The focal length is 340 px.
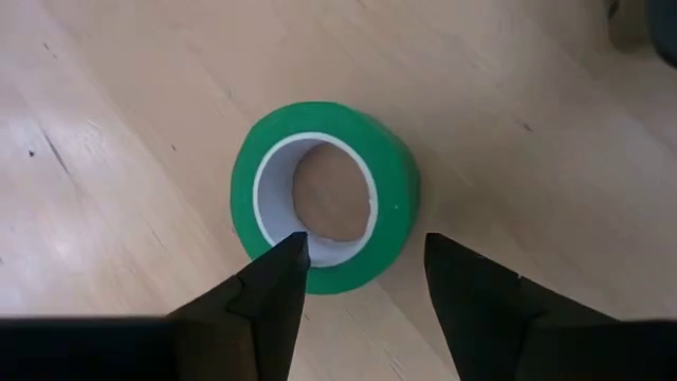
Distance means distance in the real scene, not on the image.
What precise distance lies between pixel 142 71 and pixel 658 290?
0.201 metres

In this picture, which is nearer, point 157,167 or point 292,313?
point 292,313

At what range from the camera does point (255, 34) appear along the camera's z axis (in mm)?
129

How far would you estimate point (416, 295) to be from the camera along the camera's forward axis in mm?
120

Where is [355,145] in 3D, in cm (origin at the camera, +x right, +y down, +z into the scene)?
(0.5, -1.2, 9.9)

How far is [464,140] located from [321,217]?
57 mm

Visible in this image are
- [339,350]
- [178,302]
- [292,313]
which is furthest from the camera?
[178,302]

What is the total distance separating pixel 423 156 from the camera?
11.4 cm

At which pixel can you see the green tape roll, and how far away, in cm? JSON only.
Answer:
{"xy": [326, 197], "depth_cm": 12.7}

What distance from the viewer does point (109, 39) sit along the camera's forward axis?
154 millimetres

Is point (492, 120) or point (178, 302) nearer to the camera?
point (492, 120)

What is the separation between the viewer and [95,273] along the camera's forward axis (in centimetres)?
17.4

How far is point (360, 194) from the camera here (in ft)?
0.403

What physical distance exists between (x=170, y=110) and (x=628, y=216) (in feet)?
0.549

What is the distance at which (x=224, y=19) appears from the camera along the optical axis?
0.436ft

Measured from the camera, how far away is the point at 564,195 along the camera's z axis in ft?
0.334

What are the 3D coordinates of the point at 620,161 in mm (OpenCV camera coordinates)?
(80, -8, 96)

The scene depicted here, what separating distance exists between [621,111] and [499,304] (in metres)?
0.071
